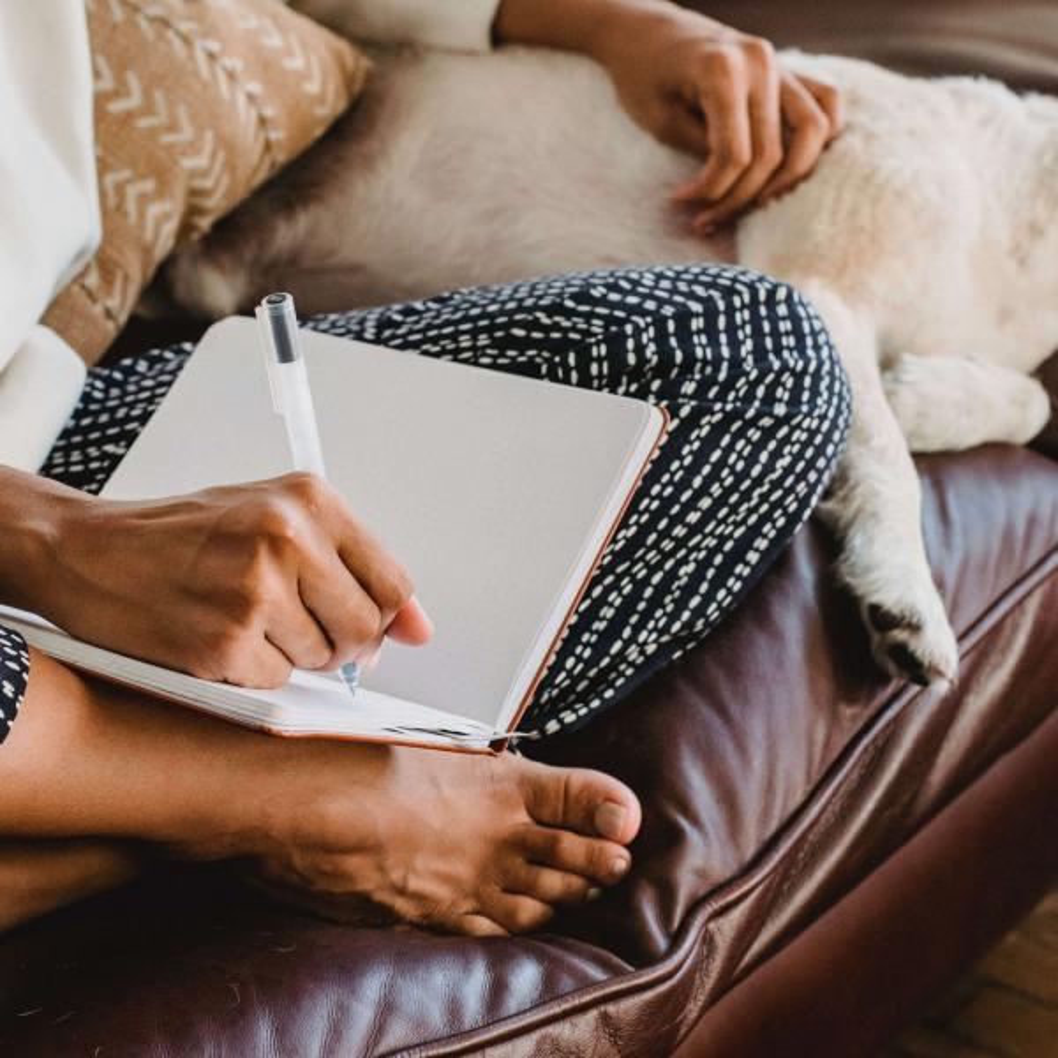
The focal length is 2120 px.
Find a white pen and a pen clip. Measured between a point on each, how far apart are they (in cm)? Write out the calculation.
White pen: at (293, 401), depth ≈ 73.9 cm
Pen clip: at (268, 358), depth ≈ 73.2 cm
Gap across the image ≈ 1.6 cm
Depth gap = 73.9 - 73.2 = 0.7 cm
Straight-line distance = sqrt(gap across the image^2 + depth gap^2) = sqrt(1.6^2 + 0.7^2) = 1.7 cm
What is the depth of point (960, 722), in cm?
96.5
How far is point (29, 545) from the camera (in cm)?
77.4
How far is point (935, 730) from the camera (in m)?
0.95
